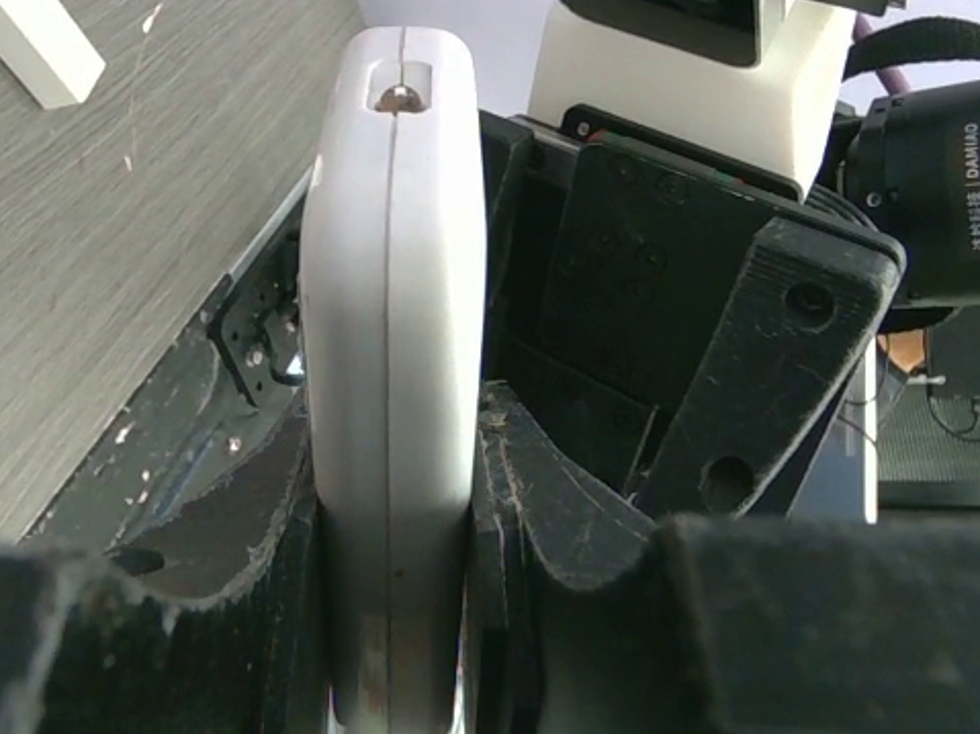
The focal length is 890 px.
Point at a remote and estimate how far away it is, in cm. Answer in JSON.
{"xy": [389, 232], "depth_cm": 7.5}
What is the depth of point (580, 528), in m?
0.080
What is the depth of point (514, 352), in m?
0.193
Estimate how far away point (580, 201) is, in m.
0.175
